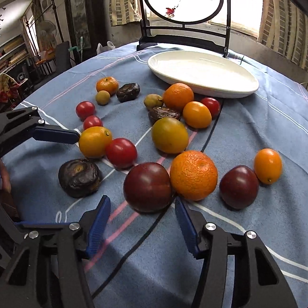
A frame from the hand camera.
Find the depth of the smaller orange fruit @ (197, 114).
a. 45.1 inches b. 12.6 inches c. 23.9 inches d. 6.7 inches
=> d. 6.7 inches
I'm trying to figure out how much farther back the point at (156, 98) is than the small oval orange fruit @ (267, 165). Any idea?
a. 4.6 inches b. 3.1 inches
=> b. 3.1 inches
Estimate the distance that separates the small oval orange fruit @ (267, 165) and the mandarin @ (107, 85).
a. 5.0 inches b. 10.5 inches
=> b. 10.5 inches
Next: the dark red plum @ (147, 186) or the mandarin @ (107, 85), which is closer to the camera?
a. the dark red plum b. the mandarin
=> a. the dark red plum
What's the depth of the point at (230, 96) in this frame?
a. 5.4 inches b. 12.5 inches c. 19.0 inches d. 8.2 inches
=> d. 8.2 inches
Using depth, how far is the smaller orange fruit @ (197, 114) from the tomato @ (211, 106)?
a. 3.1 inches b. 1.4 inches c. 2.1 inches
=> b. 1.4 inches
